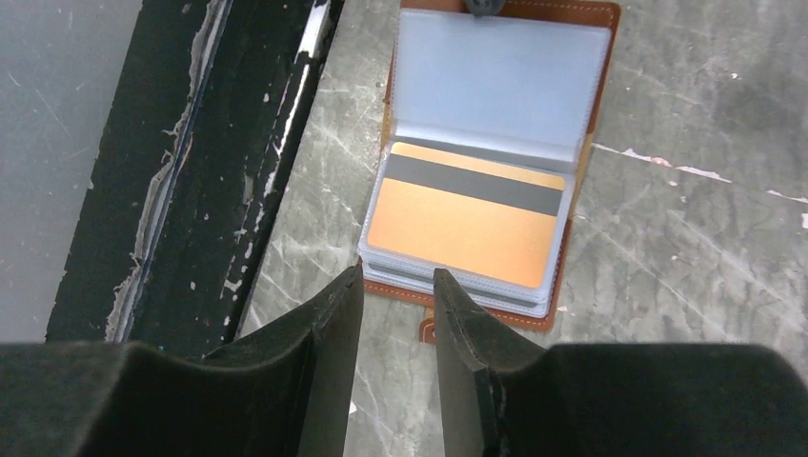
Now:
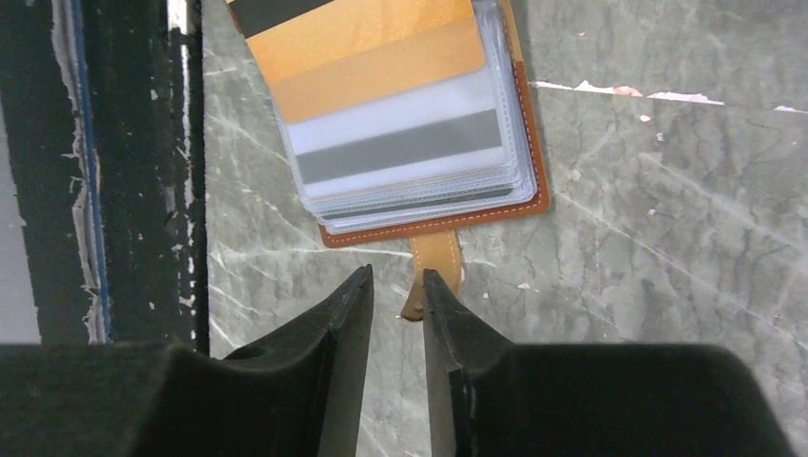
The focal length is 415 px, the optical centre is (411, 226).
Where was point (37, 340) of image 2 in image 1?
[48, 307]
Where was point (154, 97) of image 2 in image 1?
[266, 100]
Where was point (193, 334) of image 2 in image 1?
[227, 320]
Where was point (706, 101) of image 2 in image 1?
[718, 178]
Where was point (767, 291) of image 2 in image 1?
[764, 338]
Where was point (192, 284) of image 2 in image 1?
[244, 269]
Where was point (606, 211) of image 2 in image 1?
[638, 252]
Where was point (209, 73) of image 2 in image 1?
[322, 90]
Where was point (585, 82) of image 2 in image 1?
[630, 149]
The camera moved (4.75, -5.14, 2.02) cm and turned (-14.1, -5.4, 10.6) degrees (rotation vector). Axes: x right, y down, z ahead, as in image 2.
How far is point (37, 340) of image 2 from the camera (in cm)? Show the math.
In image 1: (48, 307)
Lens distortion: small
Corrected for the turn = (48, 307) rotated by (14.1, 5.4, -10.6) degrees = (132, 258)
Shift in x = 132 − 37 = 95 px
Pixels from centre = 132 − 411 = -279 px
Depth = (focal length × move right − pixels from centre × move ahead) ÷ shift = (415 × 4.75 − (-279) × 2.02) ÷ 95 = (1971.25 − (-563.58)) ÷ 95 = 2534.83 ÷ 95 = 26.7 cm
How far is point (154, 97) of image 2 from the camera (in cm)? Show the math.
In image 1: (266, 100)
Lens distortion: small
Corrected for the turn = (266, 100) rotated by (14.1, 5.4, -10.6) degrees = (264, 13)
Shift in x = 264 − 154 = 110 px
Pixels from centre = 264 − 411 = -147 px
Depth = (focal length × move right − pixels from centre × move ahead) ÷ shift = (415 × 4.75 − (-147) × 2.02) ÷ 110 = (1971.25 − (-296.94)) ÷ 110 = 2268.19 ÷ 110 = 20.6 cm
